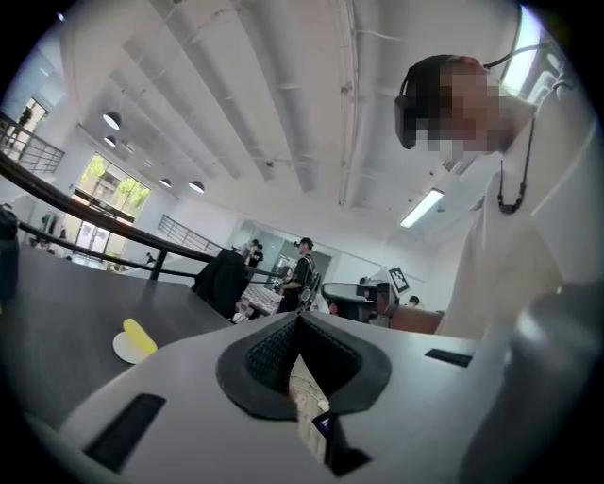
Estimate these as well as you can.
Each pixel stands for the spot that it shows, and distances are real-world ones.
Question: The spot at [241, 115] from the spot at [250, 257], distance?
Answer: Approximately 3.49 m

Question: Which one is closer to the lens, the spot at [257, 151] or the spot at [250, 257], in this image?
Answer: The spot at [257, 151]

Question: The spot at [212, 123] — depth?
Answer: Approximately 2.37 m

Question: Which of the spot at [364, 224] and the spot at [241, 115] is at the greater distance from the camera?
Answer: The spot at [364, 224]

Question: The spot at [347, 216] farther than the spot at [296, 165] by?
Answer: Approximately 0.76 m

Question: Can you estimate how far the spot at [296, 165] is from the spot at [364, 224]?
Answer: Approximately 2.39 m

